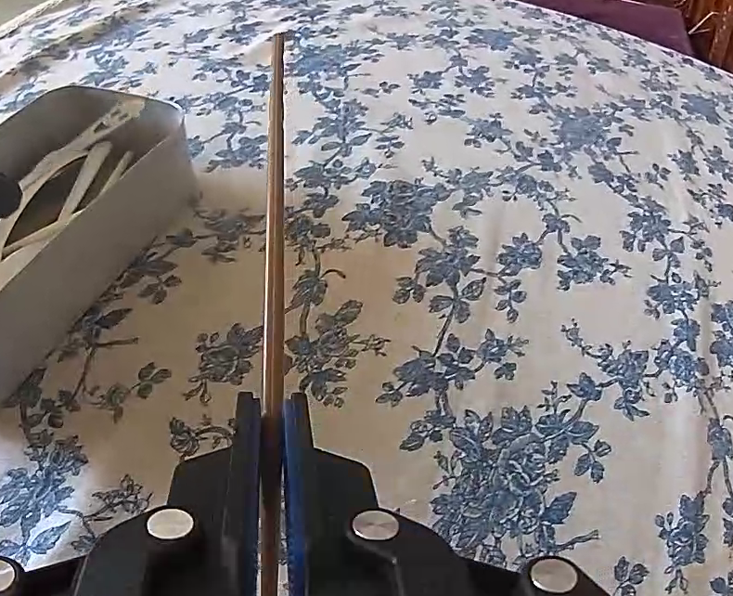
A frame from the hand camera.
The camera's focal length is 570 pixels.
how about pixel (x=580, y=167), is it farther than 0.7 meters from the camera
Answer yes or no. No
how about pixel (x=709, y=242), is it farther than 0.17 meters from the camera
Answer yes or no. Yes
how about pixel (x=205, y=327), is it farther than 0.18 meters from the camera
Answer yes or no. Yes
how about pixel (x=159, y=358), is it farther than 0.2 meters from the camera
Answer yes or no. Yes
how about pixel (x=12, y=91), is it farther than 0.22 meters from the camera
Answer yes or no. Yes
